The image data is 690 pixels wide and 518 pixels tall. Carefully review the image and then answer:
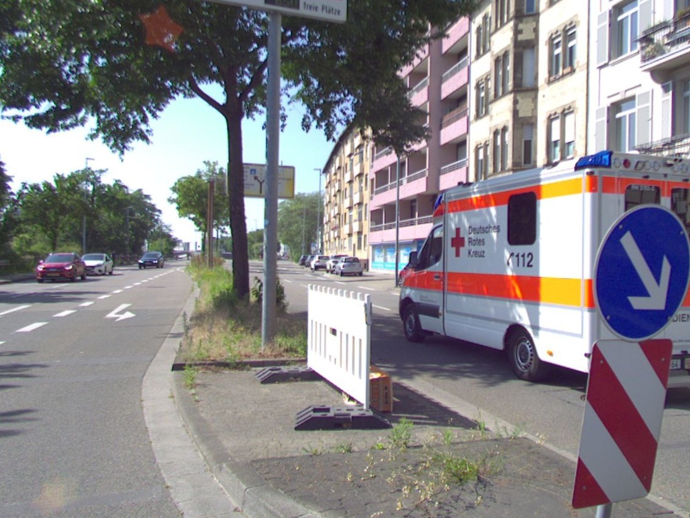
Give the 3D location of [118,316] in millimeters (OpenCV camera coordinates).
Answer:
(-5625, 1399, 15713)

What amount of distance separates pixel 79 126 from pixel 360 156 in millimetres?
47623

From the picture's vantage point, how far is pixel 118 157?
1609cm

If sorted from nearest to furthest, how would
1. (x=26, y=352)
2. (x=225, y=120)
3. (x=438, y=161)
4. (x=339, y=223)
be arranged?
1. (x=26, y=352)
2. (x=225, y=120)
3. (x=438, y=161)
4. (x=339, y=223)

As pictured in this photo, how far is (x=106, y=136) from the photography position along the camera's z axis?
16608mm

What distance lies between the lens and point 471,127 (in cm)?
3339

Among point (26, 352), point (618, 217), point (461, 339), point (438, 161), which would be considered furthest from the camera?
point (438, 161)

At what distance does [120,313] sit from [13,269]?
28300 millimetres

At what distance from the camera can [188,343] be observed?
9.64 meters

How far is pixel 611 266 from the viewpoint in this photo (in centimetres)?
248

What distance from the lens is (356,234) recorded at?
2436 inches

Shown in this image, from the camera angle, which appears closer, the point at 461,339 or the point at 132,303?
the point at 461,339

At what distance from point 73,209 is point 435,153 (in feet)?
113

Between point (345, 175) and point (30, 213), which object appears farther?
point (345, 175)

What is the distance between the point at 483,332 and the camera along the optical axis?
866cm

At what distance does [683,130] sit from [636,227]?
19.1 metres

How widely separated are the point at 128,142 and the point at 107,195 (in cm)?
5515

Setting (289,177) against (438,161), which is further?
(289,177)

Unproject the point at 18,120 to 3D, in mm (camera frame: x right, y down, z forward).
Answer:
(-6794, -2813, 13159)

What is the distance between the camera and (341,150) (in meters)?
73.6

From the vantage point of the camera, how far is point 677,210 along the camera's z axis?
258 centimetres

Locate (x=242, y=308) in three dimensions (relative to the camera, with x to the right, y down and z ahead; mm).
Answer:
(-2255, 1073, 13814)

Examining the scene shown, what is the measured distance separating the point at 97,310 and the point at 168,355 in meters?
8.72
